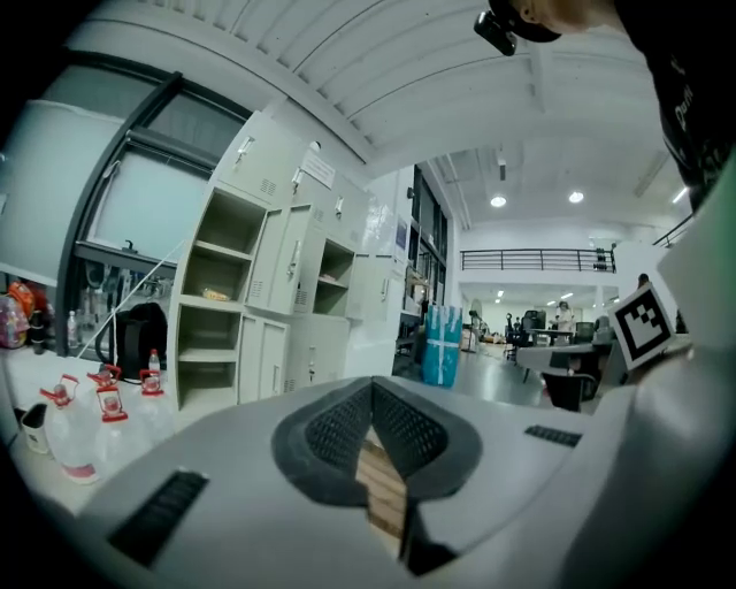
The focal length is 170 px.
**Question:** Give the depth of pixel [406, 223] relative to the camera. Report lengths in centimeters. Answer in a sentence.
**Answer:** The camera is separated from pixel [406, 223] by 265.2 centimeters.

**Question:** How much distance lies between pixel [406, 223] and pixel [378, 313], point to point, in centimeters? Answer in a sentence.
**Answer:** The distance separating pixel [406, 223] and pixel [378, 313] is roughly 212.2 centimeters.

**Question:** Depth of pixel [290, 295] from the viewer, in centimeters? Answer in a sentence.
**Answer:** From where the picture was taken, pixel [290, 295] is about 54.5 centimeters away.

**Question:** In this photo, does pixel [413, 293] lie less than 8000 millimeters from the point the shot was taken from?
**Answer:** yep

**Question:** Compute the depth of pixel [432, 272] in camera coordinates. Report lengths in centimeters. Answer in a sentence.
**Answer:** The depth of pixel [432, 272] is 472.2 centimeters.

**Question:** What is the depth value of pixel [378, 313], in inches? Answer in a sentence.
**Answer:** Measured from the camera, pixel [378, 313] is 39.7 inches away.

